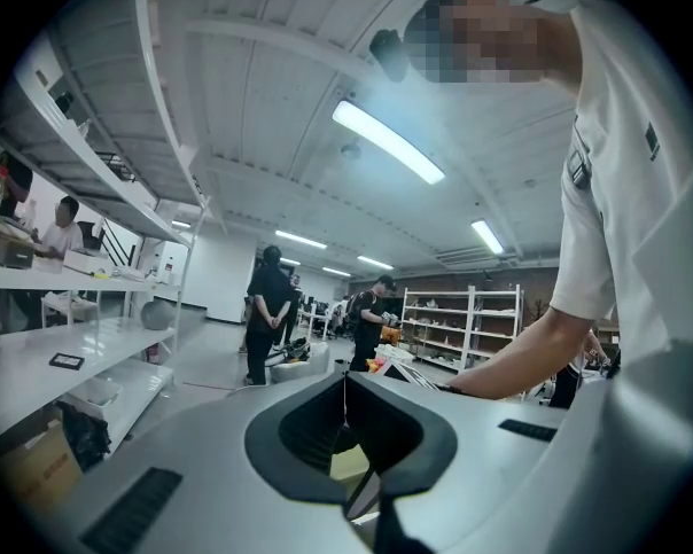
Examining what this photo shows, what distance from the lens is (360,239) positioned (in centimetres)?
450.2

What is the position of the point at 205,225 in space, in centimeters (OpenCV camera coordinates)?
(-444.5, -170.5, 452.1)

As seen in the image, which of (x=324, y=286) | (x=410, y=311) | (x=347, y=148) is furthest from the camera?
(x=324, y=286)

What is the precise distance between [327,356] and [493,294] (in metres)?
3.696

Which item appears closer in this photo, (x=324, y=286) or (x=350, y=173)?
(x=350, y=173)

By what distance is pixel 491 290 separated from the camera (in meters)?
3.494

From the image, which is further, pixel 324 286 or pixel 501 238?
pixel 324 286

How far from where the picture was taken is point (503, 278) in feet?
10.921

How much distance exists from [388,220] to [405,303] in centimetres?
285.1

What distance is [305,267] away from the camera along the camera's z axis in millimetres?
5906

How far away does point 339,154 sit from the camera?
6.550 feet

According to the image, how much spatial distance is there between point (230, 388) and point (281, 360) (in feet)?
2.488

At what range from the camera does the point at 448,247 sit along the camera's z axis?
385.2 centimetres

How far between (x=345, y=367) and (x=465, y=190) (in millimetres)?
3249

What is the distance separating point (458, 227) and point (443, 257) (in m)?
1.374

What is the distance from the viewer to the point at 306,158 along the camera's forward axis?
213.4 centimetres

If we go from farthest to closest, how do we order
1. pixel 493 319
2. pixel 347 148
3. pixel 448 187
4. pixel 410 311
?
pixel 410 311, pixel 493 319, pixel 448 187, pixel 347 148

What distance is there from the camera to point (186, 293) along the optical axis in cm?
416.0

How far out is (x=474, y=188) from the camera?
1.960 meters

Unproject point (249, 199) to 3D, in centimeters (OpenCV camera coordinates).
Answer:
(-205.5, -169.2, 326.5)

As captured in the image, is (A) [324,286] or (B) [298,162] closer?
(B) [298,162]

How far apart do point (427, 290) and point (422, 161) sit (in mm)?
4436

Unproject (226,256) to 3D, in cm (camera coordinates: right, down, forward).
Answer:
(-382.0, -70.3, 487.6)
